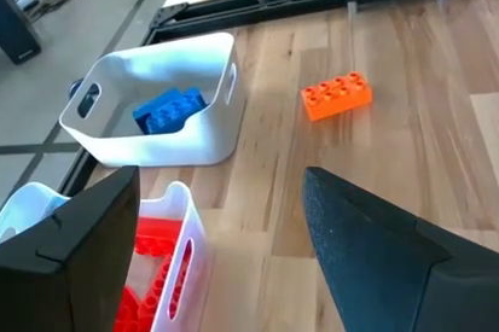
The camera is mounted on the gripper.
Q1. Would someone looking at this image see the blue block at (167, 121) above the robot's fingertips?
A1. Yes

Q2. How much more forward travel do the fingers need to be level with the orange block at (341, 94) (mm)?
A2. 283 mm

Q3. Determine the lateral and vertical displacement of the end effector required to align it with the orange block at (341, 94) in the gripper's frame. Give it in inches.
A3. Right: 5 in; down: 2 in

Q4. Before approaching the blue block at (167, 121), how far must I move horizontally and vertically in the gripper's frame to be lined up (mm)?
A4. Left: 39 mm; down: 97 mm

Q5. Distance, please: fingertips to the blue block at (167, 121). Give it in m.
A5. 0.33 m

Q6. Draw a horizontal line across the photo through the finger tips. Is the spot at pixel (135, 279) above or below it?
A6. Below

